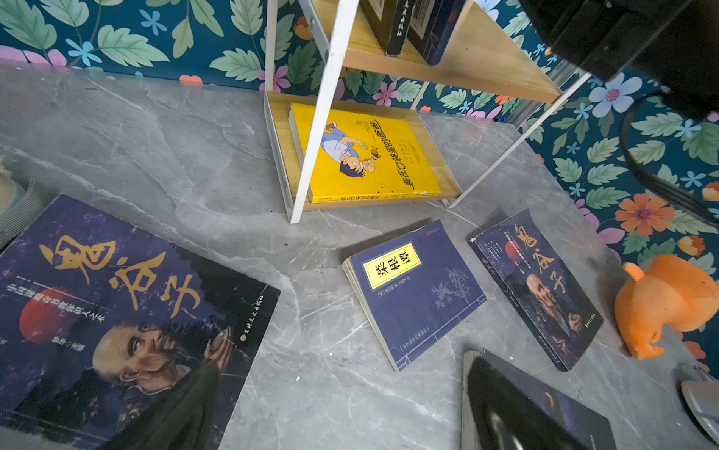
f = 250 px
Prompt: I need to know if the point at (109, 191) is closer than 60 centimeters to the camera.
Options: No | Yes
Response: Yes

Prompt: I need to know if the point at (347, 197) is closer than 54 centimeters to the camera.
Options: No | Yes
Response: Yes

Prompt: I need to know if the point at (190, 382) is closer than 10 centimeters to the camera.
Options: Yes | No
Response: Yes

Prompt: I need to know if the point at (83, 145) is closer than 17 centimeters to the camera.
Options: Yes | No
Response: No

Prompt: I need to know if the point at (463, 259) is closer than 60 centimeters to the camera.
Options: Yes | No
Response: Yes

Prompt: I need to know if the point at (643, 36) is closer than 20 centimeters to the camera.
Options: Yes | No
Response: Yes

